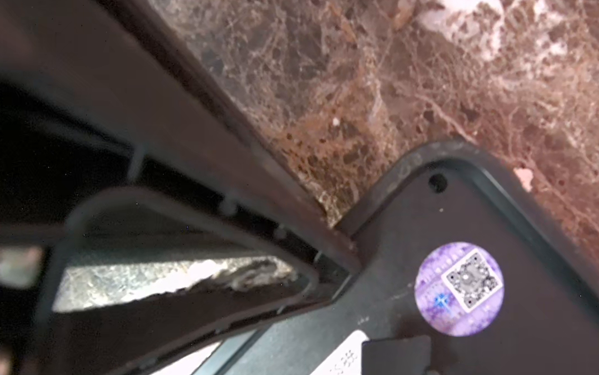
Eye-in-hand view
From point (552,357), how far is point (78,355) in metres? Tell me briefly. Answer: Estimated: 0.11 m.
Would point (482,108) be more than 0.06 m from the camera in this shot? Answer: Yes.
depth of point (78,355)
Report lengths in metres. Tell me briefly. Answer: Somewhere near 0.07 m.
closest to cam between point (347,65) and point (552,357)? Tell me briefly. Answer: Closer: point (552,357)
